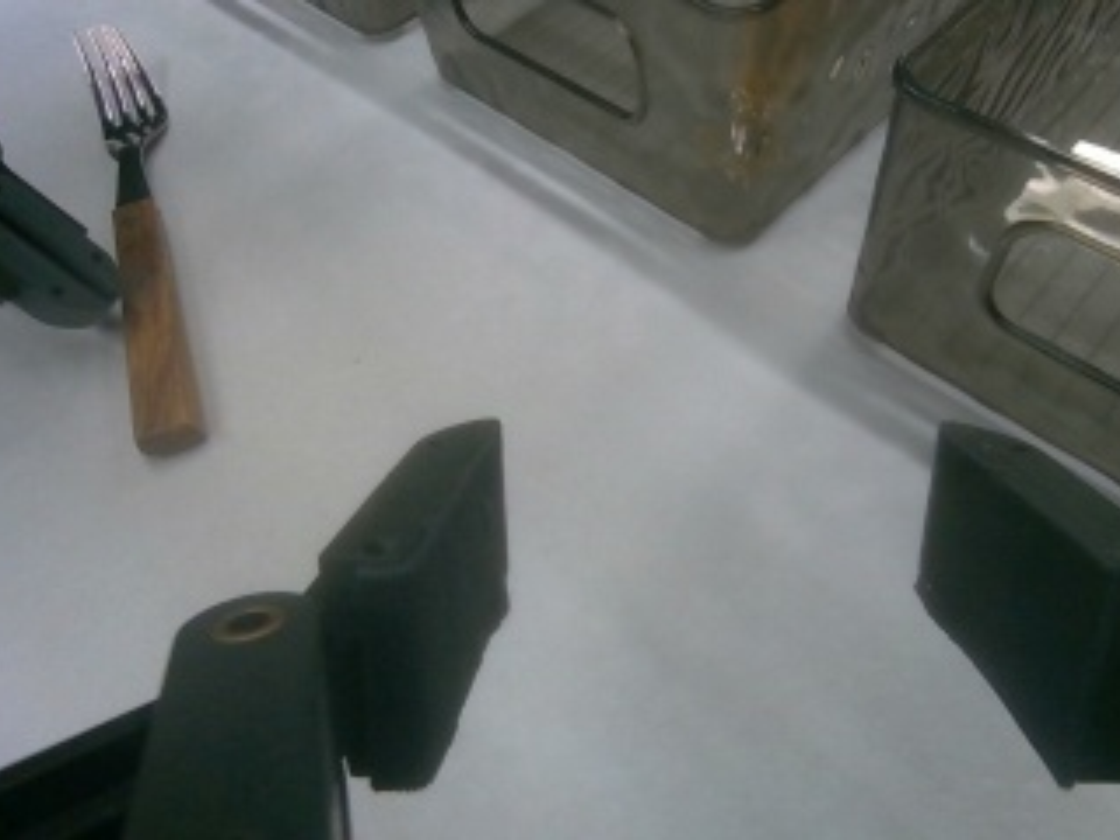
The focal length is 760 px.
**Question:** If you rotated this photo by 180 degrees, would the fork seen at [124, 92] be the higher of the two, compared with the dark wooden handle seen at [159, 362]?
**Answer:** No.

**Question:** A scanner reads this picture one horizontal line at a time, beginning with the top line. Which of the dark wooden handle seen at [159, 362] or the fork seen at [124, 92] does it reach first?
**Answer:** The fork.

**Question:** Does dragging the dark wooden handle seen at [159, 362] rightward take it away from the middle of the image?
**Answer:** No.

